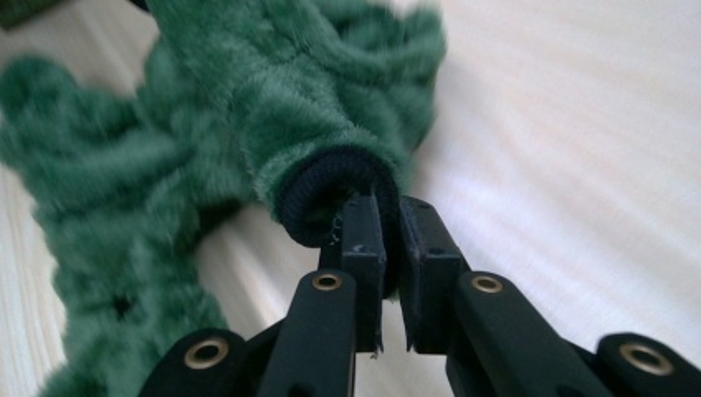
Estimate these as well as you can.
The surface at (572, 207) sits 13.4 cm from the camera.
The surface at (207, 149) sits 13.8 cm from the camera.
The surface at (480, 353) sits 5.4 cm from the camera.
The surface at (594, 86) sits 15.5 cm from the camera.
